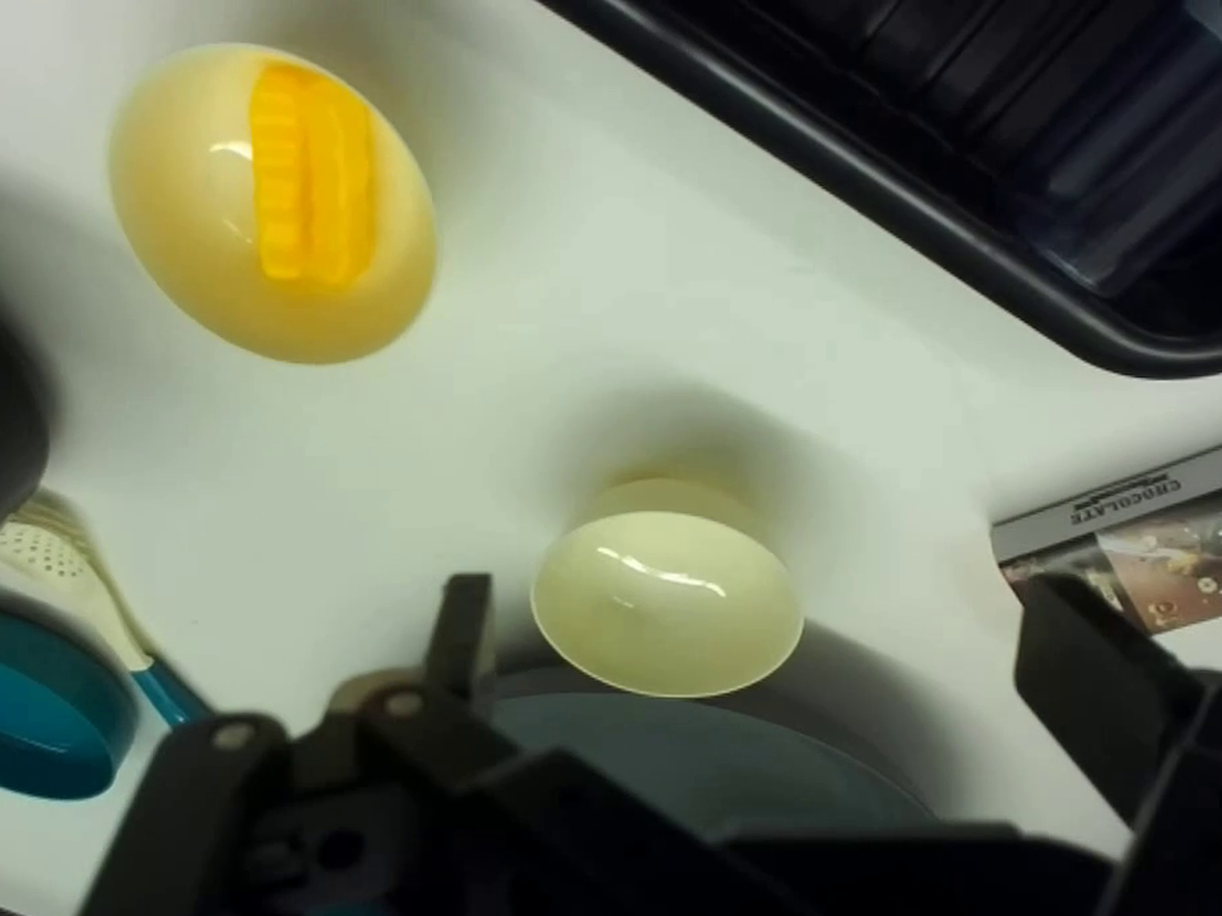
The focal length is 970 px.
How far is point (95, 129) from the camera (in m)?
0.263
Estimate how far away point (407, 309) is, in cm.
24.5
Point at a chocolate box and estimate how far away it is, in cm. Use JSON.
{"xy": [1198, 532], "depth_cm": 25.1}
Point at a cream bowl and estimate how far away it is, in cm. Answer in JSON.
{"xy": [174, 226], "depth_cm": 25.2}
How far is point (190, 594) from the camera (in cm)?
39.6
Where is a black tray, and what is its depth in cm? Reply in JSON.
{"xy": [879, 193], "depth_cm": 20.9}
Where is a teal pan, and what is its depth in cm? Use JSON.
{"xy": [8, 698], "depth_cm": 46.7}
